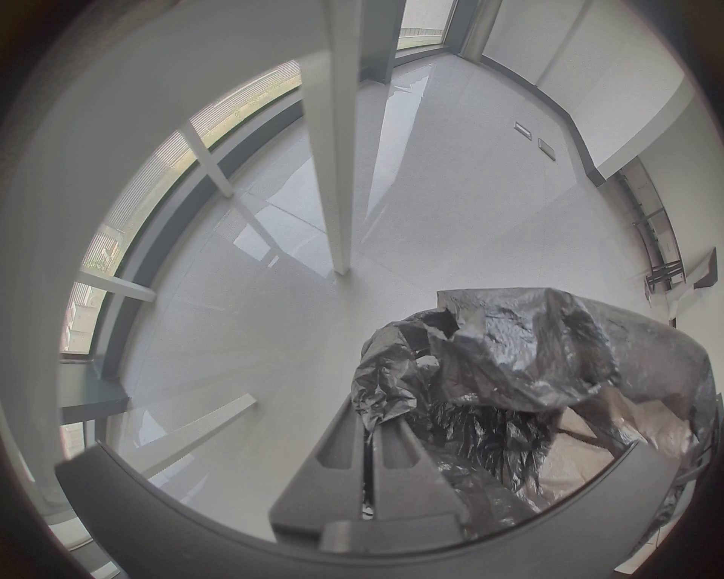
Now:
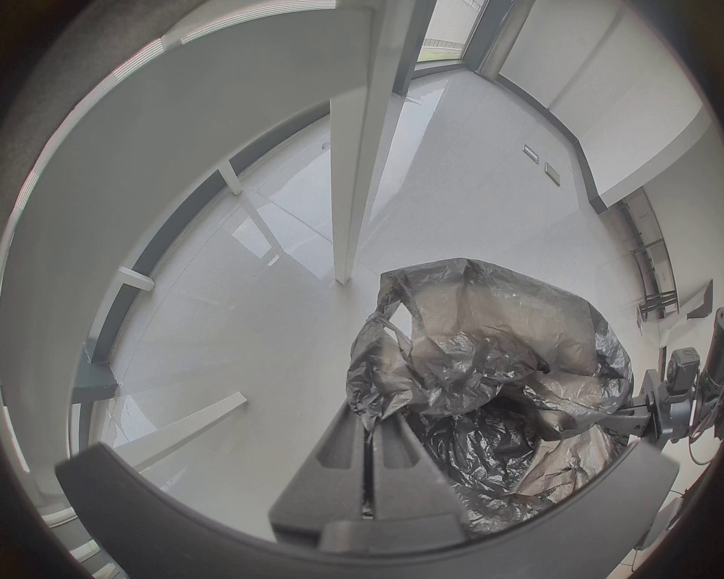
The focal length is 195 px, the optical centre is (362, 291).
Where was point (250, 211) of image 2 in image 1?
[244, 213]
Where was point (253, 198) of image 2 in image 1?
[246, 199]
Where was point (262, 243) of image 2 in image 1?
[260, 245]
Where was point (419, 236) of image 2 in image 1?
[418, 221]
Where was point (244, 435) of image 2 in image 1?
[258, 438]
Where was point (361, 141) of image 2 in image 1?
[339, 119]
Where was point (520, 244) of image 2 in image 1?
[521, 223]
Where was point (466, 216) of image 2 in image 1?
[464, 198]
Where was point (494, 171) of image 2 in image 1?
[488, 151]
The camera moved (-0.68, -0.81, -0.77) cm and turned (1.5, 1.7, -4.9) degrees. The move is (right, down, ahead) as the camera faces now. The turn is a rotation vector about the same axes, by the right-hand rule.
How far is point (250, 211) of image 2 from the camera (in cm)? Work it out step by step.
Match in image 1: (244, 213)
Lens distortion: too large to triangulate
Depth ≈ 42.6 cm
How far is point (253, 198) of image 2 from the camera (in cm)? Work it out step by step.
Match in image 1: (246, 199)
Lens distortion: too large to triangulate
Depth ≈ 43.6 cm
